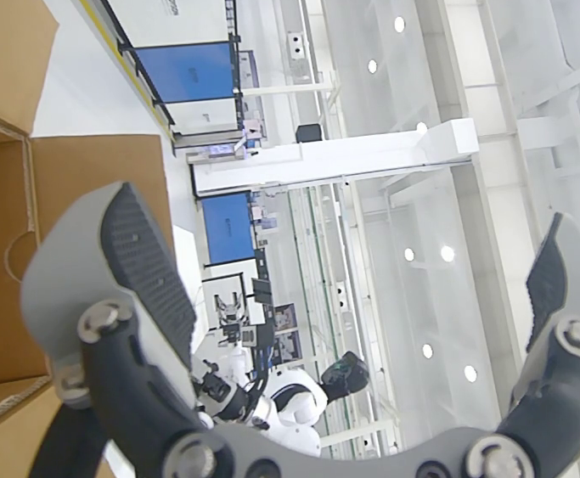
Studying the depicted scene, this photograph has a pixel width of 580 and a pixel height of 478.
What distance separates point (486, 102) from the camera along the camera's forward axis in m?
4.798

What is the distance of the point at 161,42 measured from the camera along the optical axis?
3.542 m

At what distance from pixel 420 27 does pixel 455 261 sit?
3.433 metres

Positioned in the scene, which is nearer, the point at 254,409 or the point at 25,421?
the point at 25,421

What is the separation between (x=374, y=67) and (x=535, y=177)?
354.5 cm

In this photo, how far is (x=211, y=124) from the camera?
5.492 m

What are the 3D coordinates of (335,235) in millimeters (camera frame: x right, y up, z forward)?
(885, 66, 7748)

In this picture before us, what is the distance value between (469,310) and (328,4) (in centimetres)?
596.7

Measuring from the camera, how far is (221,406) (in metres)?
0.620

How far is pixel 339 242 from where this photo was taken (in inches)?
303.16

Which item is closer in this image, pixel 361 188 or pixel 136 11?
pixel 136 11

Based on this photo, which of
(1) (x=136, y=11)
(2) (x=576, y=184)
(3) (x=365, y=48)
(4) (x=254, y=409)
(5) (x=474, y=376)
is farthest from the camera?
(3) (x=365, y=48)

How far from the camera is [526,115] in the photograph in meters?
4.635

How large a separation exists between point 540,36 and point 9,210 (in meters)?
5.374

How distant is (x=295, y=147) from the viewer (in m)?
6.169

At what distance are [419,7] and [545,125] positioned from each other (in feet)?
8.099

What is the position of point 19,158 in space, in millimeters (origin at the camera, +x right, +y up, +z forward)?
(-258, 77, 408)

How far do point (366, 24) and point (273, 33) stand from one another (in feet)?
5.553

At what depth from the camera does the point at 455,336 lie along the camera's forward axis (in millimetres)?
6128

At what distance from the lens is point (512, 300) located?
4841 millimetres

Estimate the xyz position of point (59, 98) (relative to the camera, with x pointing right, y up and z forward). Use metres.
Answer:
(-1.331, 0.815, 2.418)

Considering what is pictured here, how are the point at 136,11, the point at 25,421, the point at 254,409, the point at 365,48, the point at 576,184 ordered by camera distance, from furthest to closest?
1. the point at 365,48
2. the point at 576,184
3. the point at 136,11
4. the point at 254,409
5. the point at 25,421

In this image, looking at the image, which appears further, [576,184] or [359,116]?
[359,116]
